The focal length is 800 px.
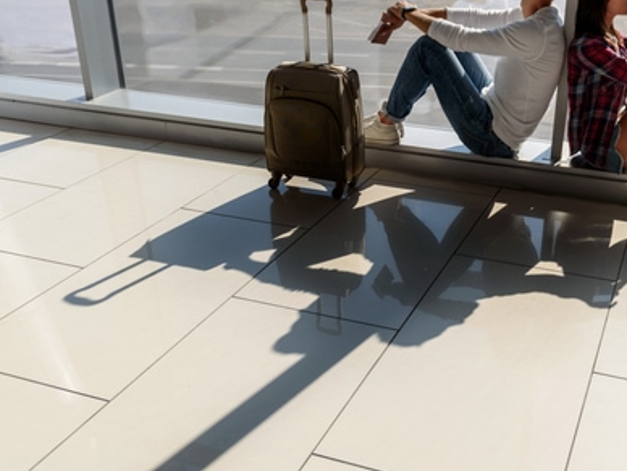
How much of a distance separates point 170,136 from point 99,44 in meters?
0.64

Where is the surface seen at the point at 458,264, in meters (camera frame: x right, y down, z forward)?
(0.48, 0.10, 2.63)

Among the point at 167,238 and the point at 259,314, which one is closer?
the point at 259,314

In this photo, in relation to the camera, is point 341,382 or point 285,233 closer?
point 341,382

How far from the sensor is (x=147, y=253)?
2792 mm

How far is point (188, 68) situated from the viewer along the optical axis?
13.8ft

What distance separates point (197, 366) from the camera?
2.15 meters

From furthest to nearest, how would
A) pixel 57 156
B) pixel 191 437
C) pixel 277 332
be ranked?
pixel 57 156, pixel 277 332, pixel 191 437

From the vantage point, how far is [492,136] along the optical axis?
10.2 feet

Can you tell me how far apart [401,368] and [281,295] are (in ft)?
1.76

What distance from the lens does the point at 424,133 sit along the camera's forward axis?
3483mm

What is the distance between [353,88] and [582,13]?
0.87 meters

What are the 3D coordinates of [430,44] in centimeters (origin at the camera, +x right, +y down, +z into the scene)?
(44, -71, 299)

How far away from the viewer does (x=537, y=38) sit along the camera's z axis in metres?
2.83

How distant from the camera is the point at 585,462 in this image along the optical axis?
5.66 feet

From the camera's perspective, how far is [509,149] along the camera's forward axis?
10.3 feet

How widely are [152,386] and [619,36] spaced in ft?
6.77

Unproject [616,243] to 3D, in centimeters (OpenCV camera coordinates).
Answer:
(106, 3, 271)

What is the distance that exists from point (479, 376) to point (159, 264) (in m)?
1.18

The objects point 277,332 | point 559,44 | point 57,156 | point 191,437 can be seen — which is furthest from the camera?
point 57,156

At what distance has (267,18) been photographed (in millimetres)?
3781

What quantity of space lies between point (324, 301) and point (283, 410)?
535mm

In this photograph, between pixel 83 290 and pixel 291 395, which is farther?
pixel 83 290
